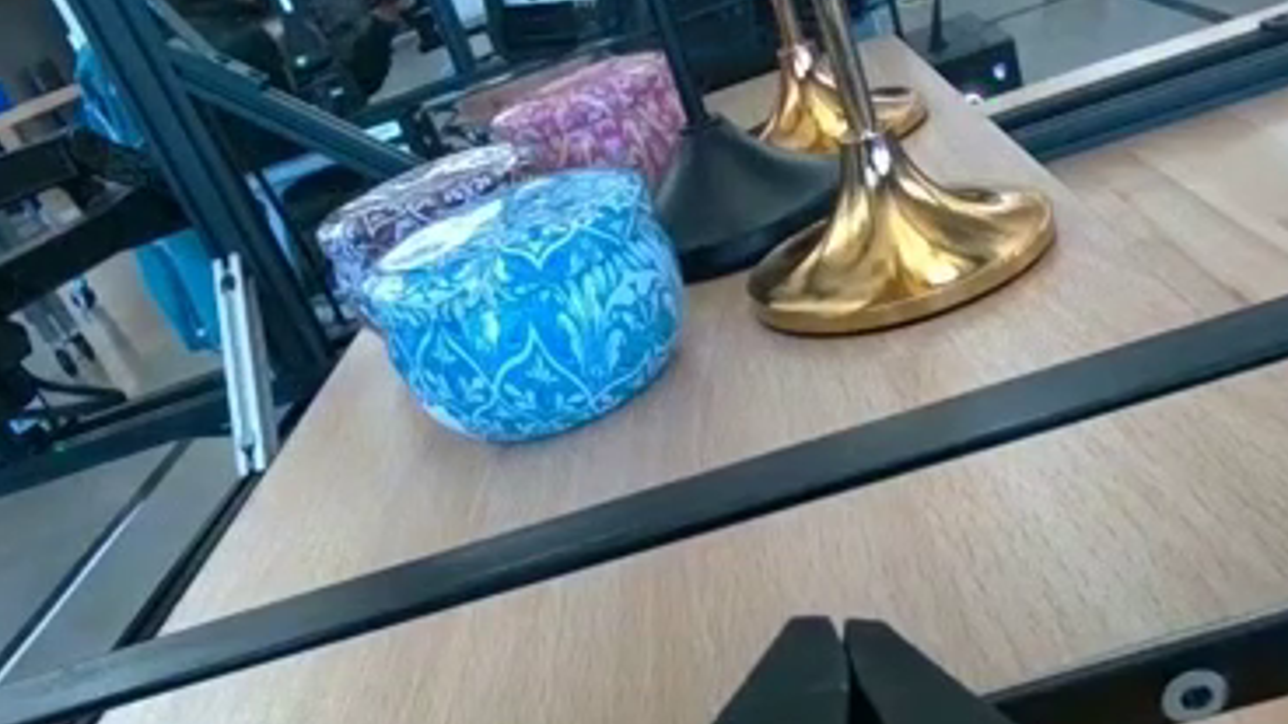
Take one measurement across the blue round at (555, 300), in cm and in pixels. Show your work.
True span ≈ 5.9 cm
Endpoints: (399, 372), (669, 248)
Span in pixels = √((669 − 399)² + (372 − 248)²) = 297 px
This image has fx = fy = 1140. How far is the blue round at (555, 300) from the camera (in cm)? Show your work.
Depth = focal length × true span / span in pixels = 1140 × 5.9 / 297 = 22.6 cm
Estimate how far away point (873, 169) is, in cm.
23.8
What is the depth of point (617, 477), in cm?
21.0
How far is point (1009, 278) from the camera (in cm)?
22.8
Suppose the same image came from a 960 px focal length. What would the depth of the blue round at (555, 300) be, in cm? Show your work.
Depth = focal length × true span / span in pixels = 960 × 5.9 / 297 = 19.1 cm
